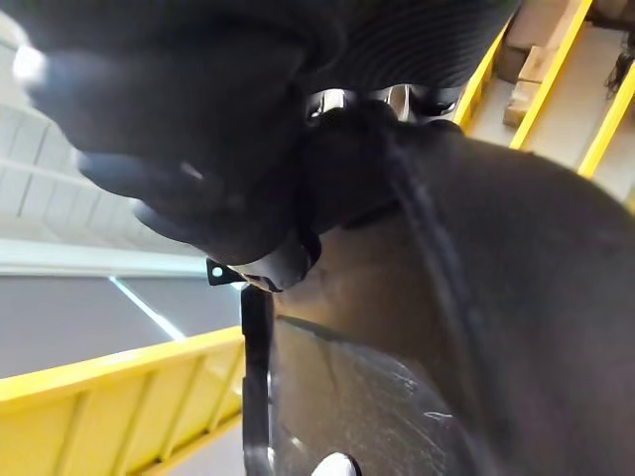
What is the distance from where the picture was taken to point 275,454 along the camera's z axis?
0.130 metres

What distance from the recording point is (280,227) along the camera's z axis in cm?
6.8

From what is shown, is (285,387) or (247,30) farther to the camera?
(285,387)

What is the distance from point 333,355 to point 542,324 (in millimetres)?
54

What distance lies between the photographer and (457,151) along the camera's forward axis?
0.203 feet

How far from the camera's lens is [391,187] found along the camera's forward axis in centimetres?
6.5

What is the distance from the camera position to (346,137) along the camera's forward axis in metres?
0.071

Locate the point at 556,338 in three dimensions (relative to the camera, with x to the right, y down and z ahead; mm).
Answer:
(37, 13, 46)

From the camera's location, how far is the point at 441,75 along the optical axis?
0.068m

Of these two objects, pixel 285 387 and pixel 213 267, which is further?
pixel 213 267

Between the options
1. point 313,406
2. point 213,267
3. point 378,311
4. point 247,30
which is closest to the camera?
point 247,30

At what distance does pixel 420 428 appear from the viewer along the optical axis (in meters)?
0.061

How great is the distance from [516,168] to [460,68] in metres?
0.028

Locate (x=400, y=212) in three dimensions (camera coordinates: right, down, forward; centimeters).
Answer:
(1.8, -0.8, 6.1)

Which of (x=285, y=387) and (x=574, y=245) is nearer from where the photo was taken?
(x=574, y=245)

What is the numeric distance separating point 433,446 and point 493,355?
2.4 centimetres

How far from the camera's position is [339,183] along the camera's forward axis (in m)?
0.071

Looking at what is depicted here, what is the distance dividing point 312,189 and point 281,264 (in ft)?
0.069

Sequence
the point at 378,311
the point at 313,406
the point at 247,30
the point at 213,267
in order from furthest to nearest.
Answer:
the point at 213,267 > the point at 313,406 > the point at 378,311 > the point at 247,30

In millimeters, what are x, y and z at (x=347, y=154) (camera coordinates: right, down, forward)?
(9, -22, 70)

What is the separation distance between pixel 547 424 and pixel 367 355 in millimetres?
37

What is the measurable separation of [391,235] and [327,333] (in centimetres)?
3.9

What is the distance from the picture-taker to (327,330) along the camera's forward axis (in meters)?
0.088
